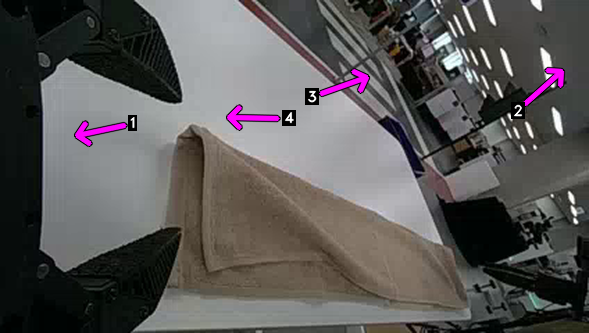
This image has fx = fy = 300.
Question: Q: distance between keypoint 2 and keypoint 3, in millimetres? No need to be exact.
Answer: Approx. 3288 mm

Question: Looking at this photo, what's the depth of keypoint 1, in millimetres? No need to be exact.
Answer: Approx. 239 mm

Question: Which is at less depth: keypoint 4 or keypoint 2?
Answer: Keypoint 4

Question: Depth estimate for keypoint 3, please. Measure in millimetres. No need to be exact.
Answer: Approx. 5403 mm

